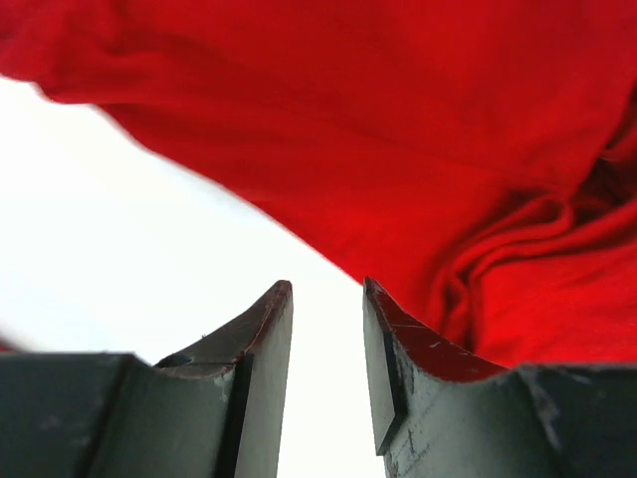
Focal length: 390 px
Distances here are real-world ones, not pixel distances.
Measured point to point, point 159,235 and point 185,69 are 8.5 cm apart.
The camera depth at point 185,69 is 16.9 cm.
Looking at point 68,19 and point 159,235, the one further back is point 159,235.
Of point 395,121 and point 72,234, the more remote from the camera is point 72,234.
Seen from the camera, point 168,289 lies further off than point 387,194 by about 3.9 cm.
